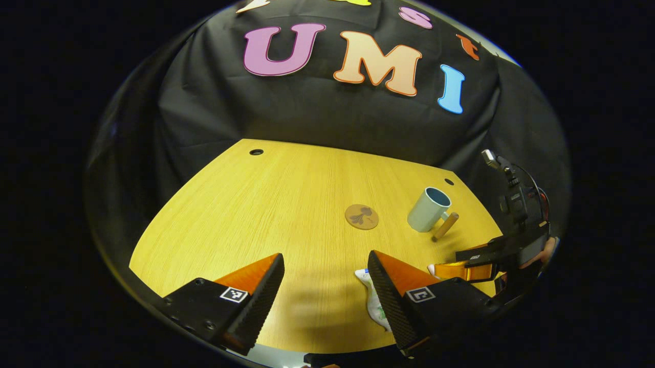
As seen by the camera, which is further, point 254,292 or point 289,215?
point 289,215

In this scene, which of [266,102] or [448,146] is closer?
[266,102]

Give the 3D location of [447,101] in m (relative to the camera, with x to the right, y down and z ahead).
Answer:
(0.526, -0.435, 0.468)

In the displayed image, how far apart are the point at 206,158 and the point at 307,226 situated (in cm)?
63.2

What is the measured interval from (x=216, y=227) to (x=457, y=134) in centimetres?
97.7

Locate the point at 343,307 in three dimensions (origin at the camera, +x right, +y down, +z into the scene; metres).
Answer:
(0.027, 0.224, 0.204)

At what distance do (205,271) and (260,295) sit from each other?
0.795 feet

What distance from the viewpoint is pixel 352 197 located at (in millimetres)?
443

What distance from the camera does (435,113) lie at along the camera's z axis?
1.697 ft

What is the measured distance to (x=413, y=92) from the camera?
474mm

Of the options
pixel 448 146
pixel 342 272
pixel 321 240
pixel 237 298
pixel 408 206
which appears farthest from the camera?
pixel 448 146

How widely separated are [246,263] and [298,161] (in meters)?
0.41

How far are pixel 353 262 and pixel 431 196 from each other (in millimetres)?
262

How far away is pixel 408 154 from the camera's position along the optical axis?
662mm

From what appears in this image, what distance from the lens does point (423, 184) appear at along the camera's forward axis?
1.800 feet

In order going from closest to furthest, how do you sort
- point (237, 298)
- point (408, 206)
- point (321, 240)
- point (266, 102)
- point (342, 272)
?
point (237, 298)
point (342, 272)
point (321, 240)
point (408, 206)
point (266, 102)

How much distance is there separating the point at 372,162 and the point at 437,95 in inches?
18.14

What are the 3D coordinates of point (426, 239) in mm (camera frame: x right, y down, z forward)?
(251, 144, 341)

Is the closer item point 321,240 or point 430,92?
point 321,240

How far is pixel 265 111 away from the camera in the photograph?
21.60 inches

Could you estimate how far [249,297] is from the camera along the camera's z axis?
0.07 m

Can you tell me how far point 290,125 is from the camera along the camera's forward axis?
596 mm

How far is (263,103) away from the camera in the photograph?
0.52m
